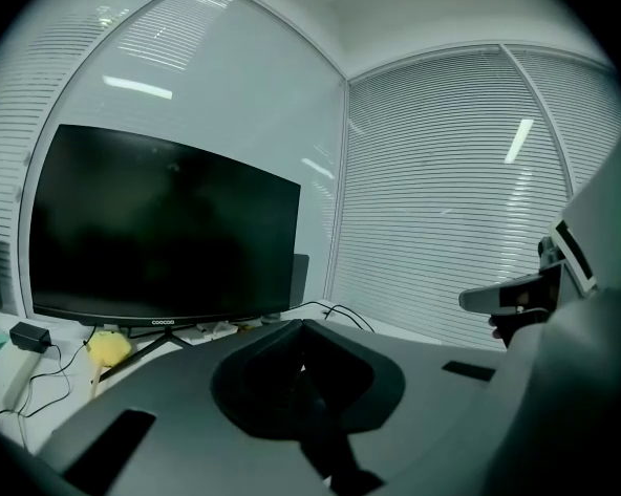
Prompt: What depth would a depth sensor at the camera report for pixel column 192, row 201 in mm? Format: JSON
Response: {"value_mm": 243}

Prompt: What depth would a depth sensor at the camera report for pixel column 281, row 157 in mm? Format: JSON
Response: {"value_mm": 572}

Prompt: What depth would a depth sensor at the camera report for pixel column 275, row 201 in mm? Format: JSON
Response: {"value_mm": 368}

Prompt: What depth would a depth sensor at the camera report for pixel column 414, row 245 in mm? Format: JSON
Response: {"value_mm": 618}

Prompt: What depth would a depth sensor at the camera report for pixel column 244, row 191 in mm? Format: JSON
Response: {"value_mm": 313}

